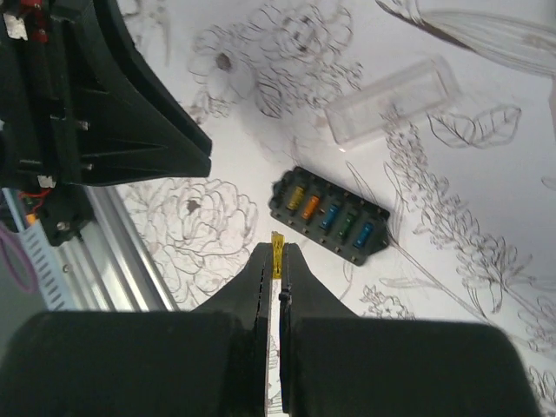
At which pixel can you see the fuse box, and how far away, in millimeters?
[330, 216], 267 millimeters

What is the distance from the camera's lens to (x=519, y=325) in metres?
0.25

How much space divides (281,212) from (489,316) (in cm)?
17.8

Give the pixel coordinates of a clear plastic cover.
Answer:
(391, 97)

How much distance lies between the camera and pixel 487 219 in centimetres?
26.0

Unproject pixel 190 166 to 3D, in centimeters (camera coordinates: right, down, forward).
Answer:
(-5.9, -2.9, 22.5)

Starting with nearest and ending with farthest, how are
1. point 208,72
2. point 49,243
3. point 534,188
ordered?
point 534,188
point 208,72
point 49,243

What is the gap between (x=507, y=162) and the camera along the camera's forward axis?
259 mm

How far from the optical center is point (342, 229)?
0.870ft

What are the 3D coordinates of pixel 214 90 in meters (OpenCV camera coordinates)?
(-0.070, -0.126, 0.358)

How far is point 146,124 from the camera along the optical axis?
0.635 feet

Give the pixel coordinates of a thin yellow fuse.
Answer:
[276,242]

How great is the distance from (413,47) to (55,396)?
0.33 metres

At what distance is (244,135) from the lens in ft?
1.12

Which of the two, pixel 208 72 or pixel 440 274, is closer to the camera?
pixel 440 274

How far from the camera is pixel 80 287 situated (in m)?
0.40

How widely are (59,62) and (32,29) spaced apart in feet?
0.04

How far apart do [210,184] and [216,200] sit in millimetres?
18

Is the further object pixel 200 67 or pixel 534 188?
pixel 200 67

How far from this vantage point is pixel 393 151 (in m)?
0.29
